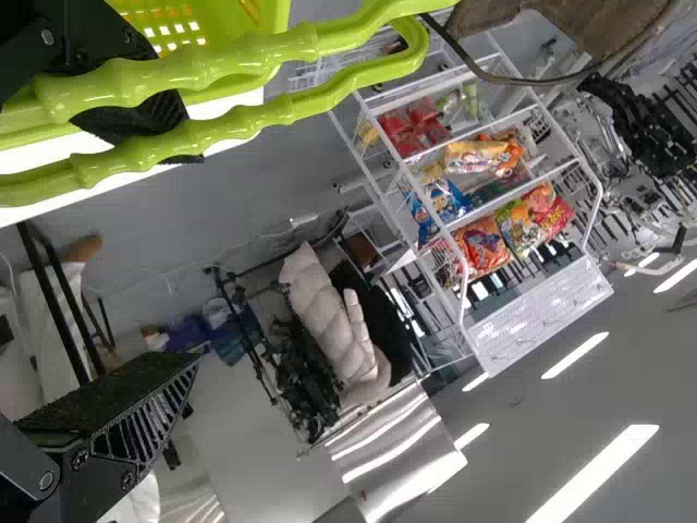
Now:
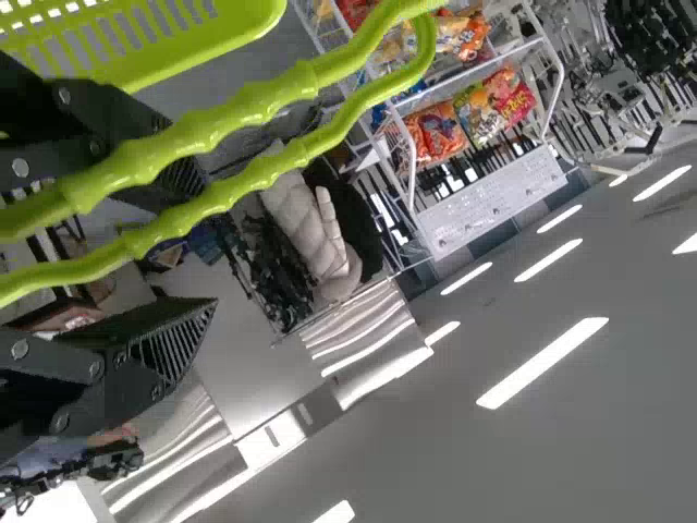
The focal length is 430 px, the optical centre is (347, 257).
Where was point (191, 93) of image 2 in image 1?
[230, 204]
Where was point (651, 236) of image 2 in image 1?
[685, 332]
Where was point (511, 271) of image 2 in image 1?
[537, 367]
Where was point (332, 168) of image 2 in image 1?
[357, 268]
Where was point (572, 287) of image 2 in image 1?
[608, 386]
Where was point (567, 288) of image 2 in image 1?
[603, 387]
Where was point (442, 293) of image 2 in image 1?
[464, 389]
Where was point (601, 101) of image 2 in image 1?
[622, 204]
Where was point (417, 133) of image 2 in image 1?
[463, 248]
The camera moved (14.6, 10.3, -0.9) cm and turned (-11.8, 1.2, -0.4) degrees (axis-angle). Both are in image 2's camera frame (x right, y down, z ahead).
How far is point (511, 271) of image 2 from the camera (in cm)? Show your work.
In image 1: (537, 367)
Lens distortion: small
Without the rotation = (537, 367) rotated by (11.8, -1.2, 0.4) degrees = (520, 277)
Disparity in x = 520 - 511 = 9 px, too small to triangulate
Depth ≈ 667.5 cm
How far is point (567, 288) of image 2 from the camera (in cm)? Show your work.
In image 1: (603, 387)
Lens distortion: small
Without the rotation = (603, 387) rotated by (11.8, -1.2, 0.4) degrees = (581, 295)
Disparity in x = 581 - 567 = 14 px
Pixels from centre = 581 - 347 = 234 px
Depth = (focal length × move right - pixels from centre × move ahead) / disparity = (430 × 14.6 - 234 × (-0.9)) / 14 = (6278 - (-210.6)) / 14 = 6488.6 / 14 = 463.5 cm
